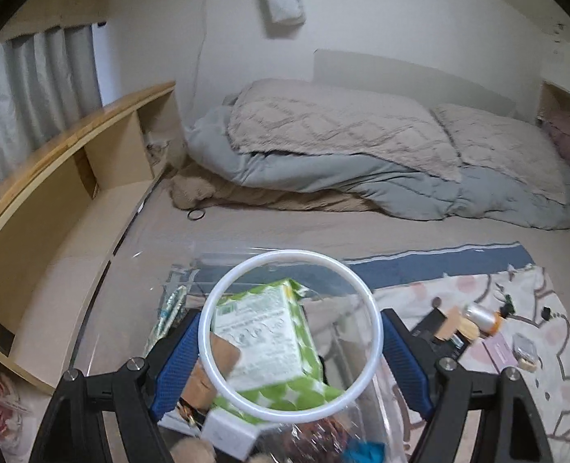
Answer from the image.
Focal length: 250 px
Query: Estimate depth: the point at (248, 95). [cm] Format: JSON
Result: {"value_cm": 69.1}
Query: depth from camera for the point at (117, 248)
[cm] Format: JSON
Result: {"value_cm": 54.1}
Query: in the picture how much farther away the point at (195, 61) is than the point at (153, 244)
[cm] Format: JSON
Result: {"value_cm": 21.3}
